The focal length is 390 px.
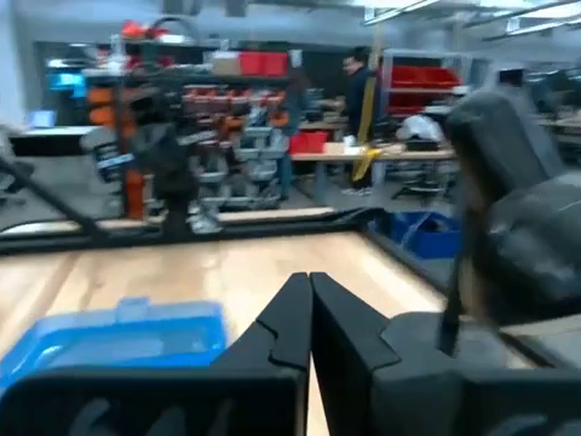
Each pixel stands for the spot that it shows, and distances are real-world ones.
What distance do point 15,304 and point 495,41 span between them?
5.309 metres

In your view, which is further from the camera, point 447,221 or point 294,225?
point 447,221

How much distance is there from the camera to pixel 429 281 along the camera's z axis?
0.585m

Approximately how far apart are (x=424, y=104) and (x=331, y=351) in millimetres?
4161

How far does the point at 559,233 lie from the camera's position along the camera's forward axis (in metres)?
0.222

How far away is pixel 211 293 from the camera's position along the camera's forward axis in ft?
1.777

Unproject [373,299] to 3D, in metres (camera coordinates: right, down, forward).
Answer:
(0.111, 0.110, 0.536)

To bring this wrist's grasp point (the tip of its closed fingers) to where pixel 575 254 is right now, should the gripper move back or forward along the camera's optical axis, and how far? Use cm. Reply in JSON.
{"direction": "forward", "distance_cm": 10.5}

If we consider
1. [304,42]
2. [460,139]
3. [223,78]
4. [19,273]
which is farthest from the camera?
[304,42]

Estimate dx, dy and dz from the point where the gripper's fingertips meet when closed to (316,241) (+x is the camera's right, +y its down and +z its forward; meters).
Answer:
(0.042, 0.025, 0.627)

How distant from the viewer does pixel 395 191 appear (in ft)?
11.917

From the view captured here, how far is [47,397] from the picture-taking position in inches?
1.35

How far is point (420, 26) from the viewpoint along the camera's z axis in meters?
4.526

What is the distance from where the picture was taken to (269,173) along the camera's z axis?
83.03 inches

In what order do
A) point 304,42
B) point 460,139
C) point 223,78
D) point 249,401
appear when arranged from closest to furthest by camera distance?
point 249,401, point 460,139, point 223,78, point 304,42

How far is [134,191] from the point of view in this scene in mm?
2225

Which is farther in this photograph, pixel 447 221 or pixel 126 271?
pixel 447 221

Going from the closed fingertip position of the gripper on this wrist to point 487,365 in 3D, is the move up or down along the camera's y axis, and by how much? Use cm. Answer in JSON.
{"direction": "down", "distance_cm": 10.9}

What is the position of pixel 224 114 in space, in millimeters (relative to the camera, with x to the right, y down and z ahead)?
(-343, -533, 2011)

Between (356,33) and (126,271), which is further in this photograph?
(356,33)

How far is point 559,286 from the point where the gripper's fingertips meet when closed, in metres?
0.172

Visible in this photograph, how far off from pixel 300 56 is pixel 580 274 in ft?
13.637

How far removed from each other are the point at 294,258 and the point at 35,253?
1.449 feet

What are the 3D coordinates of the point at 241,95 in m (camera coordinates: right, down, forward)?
(-0.255, -0.630, 2.005)

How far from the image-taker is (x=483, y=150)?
26.5 centimetres

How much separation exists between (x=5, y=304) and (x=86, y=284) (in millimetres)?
100

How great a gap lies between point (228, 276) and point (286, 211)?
0.313 m
